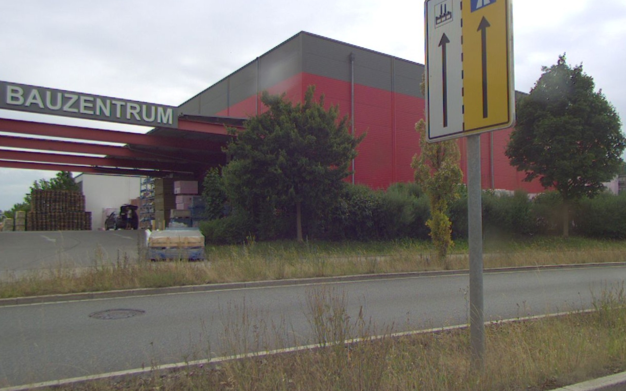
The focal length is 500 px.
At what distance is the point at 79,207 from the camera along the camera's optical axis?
54494 mm

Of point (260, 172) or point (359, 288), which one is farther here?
point (260, 172)

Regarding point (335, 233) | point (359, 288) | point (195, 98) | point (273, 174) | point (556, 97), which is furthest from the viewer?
point (195, 98)

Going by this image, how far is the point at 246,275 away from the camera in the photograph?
412 inches

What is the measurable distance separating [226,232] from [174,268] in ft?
36.5

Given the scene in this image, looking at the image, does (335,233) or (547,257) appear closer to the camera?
(547,257)

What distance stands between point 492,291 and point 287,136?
11230mm

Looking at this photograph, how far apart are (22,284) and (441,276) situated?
27.1 ft

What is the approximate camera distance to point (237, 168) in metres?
20.2

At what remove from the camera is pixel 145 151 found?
1336 inches

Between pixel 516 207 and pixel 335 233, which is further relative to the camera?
pixel 516 207

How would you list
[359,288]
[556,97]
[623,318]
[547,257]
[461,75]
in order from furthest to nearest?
[556,97]
[547,257]
[359,288]
[623,318]
[461,75]

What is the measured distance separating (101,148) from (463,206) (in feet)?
74.2

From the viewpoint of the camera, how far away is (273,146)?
19.6m

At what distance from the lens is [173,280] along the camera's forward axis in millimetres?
9561

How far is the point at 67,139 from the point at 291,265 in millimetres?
24349

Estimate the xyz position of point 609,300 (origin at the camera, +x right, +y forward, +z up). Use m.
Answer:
(4.24, 7.05, -1.44)

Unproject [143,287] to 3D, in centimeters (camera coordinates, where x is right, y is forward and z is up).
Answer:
(-304, 909, -160)

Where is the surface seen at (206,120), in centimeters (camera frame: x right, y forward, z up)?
(-549, 2603, 369)

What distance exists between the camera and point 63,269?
32.1ft

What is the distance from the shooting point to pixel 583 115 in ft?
81.2

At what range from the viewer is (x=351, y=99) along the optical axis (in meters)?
31.1

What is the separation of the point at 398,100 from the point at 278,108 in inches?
602
